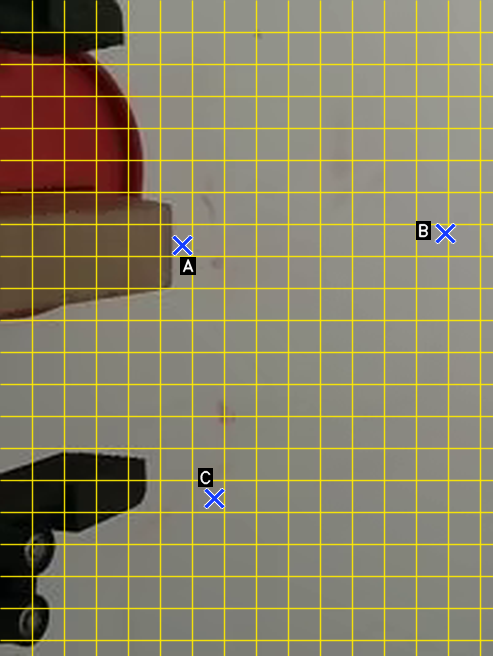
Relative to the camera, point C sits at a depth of 12 inches.
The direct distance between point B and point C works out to 5 inches.
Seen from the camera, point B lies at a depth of 14 inches.
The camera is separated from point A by 11 inches.
